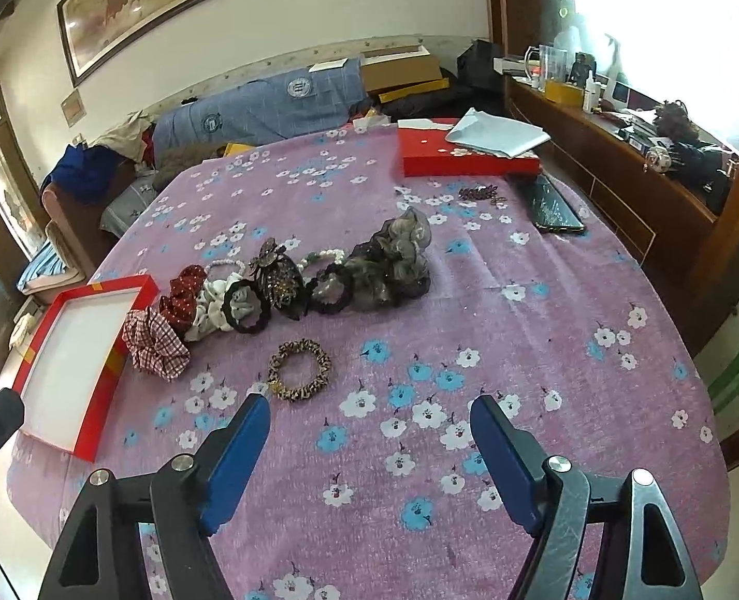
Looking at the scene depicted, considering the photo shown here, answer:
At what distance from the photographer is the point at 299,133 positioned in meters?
1.500

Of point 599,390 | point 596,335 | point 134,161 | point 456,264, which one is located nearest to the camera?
point 599,390

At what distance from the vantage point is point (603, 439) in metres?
0.184

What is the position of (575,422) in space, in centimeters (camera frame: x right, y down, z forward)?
(16.5, 9.6, 20.1)

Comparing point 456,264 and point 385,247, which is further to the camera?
point 456,264

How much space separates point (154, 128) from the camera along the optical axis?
155.1 cm

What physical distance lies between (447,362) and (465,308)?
63 millimetres

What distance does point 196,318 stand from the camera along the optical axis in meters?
0.298

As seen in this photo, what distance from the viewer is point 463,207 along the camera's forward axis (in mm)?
413

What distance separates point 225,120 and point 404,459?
75.90 inches

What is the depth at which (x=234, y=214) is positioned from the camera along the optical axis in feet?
1.594

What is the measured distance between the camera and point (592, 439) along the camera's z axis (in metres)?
0.187

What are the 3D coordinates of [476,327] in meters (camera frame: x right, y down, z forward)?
(0.098, 0.024, 0.280)

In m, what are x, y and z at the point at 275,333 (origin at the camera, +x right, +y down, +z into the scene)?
(-0.092, 0.033, 0.302)

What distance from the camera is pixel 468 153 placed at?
0.460m

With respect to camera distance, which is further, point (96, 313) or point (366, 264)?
point (96, 313)

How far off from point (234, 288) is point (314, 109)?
1519 mm

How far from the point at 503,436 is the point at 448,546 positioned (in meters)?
0.147

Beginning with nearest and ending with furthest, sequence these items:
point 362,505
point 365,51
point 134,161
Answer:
point 362,505
point 365,51
point 134,161

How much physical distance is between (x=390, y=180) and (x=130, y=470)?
0.523 m

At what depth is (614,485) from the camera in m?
0.056

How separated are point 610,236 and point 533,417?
29.0 cm

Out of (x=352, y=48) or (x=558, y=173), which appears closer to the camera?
(x=558, y=173)
